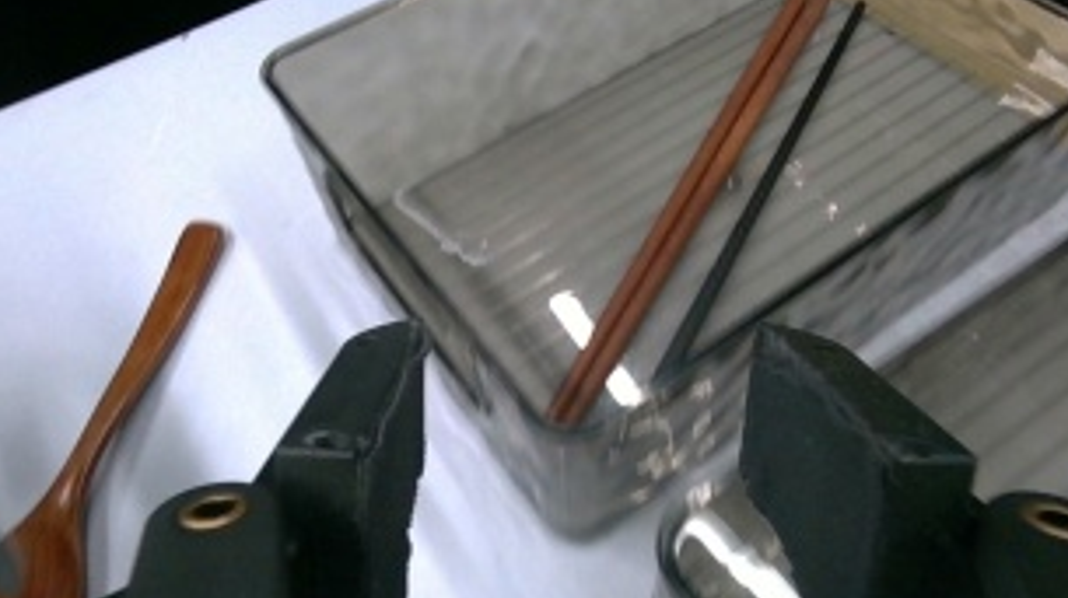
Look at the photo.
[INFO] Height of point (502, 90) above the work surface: 2.2cm
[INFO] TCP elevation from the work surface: 11.5cm
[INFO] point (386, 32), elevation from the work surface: 6.6cm
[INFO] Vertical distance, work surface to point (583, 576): 0.0cm
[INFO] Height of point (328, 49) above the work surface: 7.0cm
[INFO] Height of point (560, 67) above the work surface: 1.9cm
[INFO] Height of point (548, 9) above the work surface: 4.5cm
